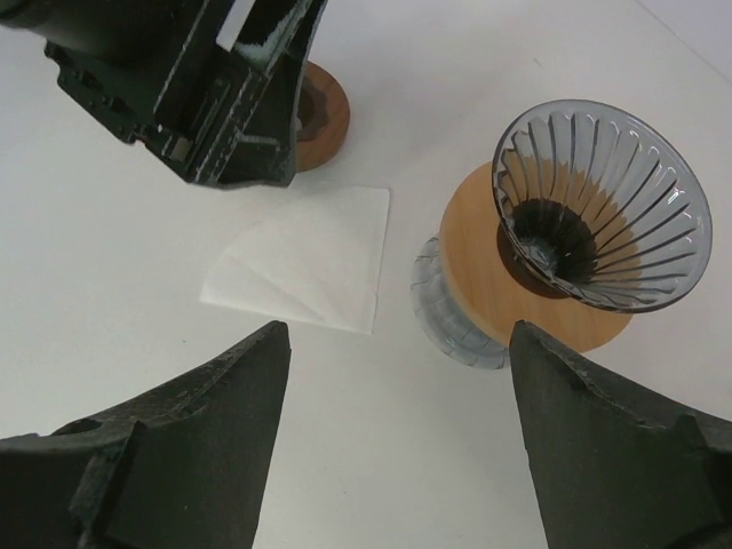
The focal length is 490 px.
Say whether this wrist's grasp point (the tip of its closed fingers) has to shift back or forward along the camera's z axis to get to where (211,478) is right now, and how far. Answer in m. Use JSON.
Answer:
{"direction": "back", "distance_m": 0.060}

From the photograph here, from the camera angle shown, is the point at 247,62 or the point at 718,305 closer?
the point at 247,62

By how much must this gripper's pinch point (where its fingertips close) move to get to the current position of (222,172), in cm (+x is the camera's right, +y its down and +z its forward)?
(-6.7, -5.7, 4.9)

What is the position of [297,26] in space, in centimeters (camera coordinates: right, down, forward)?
(-2.5, -9.2, 18.4)

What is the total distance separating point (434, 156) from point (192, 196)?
19.0 cm

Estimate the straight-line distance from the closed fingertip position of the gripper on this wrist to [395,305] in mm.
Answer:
207

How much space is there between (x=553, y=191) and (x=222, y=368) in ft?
0.728

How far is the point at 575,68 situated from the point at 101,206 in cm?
43.4

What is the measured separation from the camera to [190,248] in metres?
0.349

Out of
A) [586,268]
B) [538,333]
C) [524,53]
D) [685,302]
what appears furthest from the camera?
[524,53]

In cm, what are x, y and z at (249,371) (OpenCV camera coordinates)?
(-2.5, 2.1, 11.1)

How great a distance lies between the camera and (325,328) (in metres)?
0.343

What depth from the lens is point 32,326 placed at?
31.8 centimetres

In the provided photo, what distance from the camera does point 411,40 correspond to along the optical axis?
44.8 centimetres

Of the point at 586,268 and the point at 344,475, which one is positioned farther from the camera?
the point at 344,475

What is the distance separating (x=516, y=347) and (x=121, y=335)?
27.0cm

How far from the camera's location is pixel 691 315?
0.390m

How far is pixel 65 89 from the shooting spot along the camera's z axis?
20.3cm

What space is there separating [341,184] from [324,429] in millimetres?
181

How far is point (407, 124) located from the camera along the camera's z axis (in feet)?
1.358

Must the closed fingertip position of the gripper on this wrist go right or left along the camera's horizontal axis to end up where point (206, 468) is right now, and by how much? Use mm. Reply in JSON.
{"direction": "left", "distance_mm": 38}

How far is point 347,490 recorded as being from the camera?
1.013 ft

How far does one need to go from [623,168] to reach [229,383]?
0.233 meters

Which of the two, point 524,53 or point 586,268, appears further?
point 524,53

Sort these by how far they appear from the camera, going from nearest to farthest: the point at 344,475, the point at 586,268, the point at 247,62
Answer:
1. the point at 247,62
2. the point at 586,268
3. the point at 344,475

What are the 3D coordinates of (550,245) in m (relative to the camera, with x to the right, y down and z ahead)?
(0.109, -0.017, 0.283)

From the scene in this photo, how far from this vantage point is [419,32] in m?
0.452
